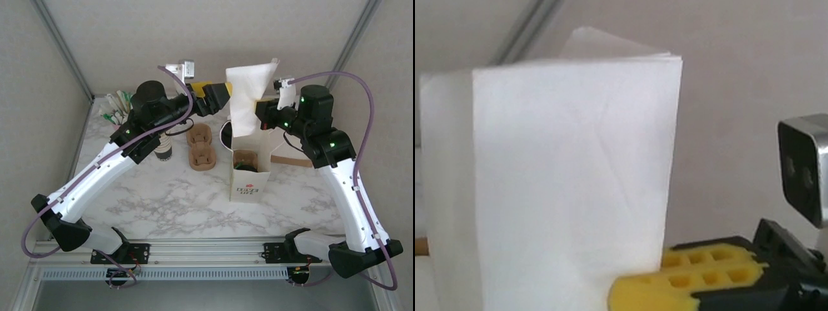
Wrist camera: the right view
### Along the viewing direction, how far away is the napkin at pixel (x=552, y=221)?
6.5 in

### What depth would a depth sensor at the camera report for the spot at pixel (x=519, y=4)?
30.0 in

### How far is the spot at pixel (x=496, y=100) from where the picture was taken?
5.4 in

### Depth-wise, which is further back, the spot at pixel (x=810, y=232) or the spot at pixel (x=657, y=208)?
The spot at pixel (x=810, y=232)

